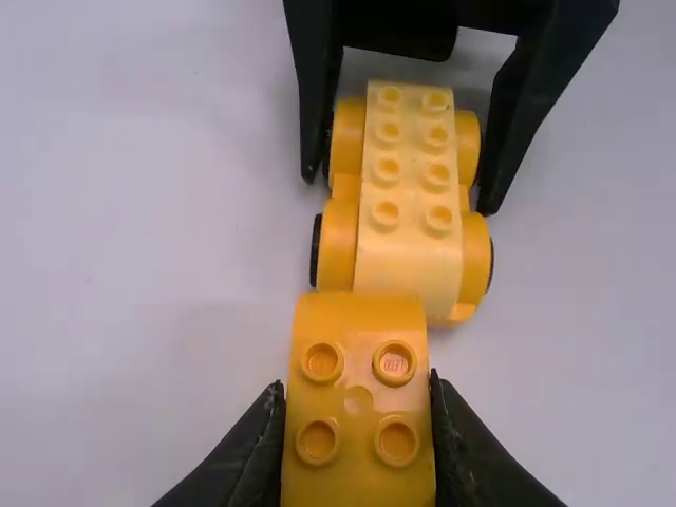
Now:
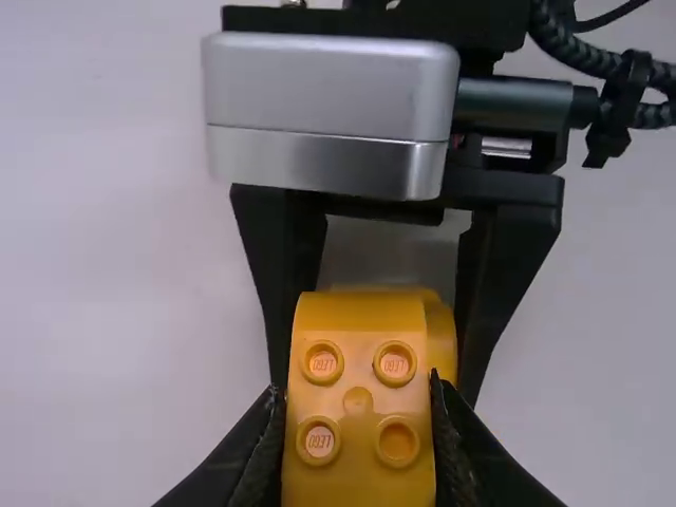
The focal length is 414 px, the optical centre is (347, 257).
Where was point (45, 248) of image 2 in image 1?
[42, 68]
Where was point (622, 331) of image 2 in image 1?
[602, 161]
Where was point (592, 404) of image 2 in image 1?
[576, 212]
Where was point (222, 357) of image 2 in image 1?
[238, 166]
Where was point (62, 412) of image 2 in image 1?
[76, 208]
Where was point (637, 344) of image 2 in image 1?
[614, 171]
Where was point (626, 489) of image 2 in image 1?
[603, 273]
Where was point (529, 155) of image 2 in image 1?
moved
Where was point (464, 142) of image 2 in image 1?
out of view
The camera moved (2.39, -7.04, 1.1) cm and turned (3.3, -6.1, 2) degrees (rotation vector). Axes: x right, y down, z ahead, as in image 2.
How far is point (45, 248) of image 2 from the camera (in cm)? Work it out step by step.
Match in image 1: (42, 68)
Lens distortion: small
With the camera's turn undone = (42, 68) rotated by (-3.3, 6.1, -2) degrees = (106, 117)
Parallax in y = 117 - 248 = -131 px
Pixels from centre = 117 - 257 = -140 px
Depth = (focal length * move down - pixels from centre * move ahead) / parallax = (414 * (-7.04) - (-140) * 1.1) / (-131) = (-2914.56 - (-154)) / (-131) = -2760.56 / (-131) = 21.1 cm
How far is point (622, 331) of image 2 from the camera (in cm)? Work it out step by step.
Match in image 1: (602, 161)
Lens distortion: small
With the camera's turn undone = (602, 161) rotated by (-3.3, 6.1, -2) degrees = (660, 169)
Parallax in y = 169 - 331 = -162 px
Pixels from centre = 169 - 257 = -88 px
Depth = (focal length * move down - pixels from centre * move ahead) / parallax = (414 * (-7.04) - (-88) * 1.1) / (-162) = (-2914.56 - (-96.8)) / (-162) = -2817.76 / (-162) = 17.4 cm
